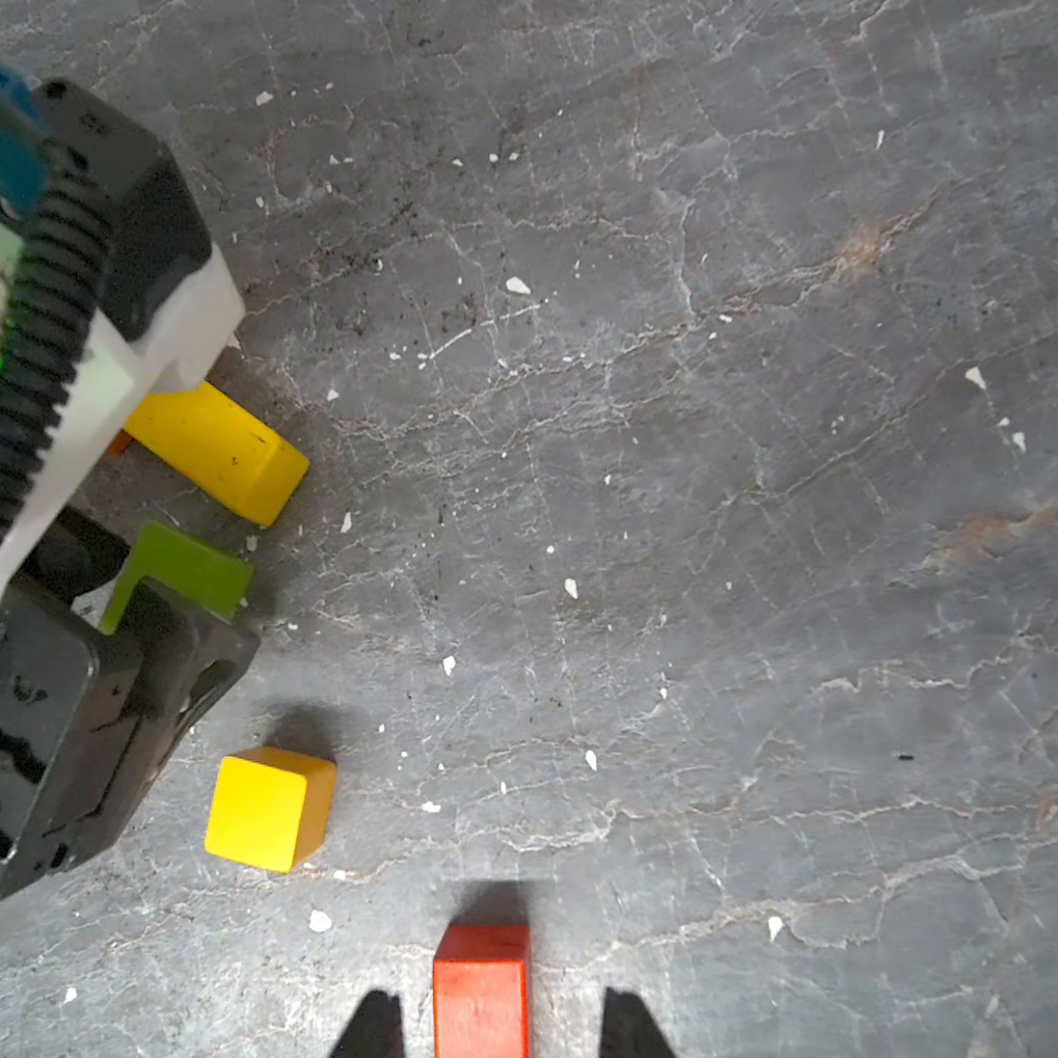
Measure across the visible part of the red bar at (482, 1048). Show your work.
True size ≈ 3.0 cm
Opposite edges: (434, 1049), (531, 1048)
Apparent size = √((531 − 434)² + (1049 − 1048)²) = 97 px
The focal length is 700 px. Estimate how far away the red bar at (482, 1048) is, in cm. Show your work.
Depth = focal length × true size / apparent size = 700 × 3.0 / 97 = 21.6 cm
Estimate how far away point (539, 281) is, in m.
0.255
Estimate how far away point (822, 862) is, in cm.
23.5
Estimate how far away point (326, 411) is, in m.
0.259
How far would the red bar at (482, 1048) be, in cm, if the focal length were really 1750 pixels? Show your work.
Depth = focal length × true size / apparent size = 1750 × 3.0 / 97 = 54.1 cm
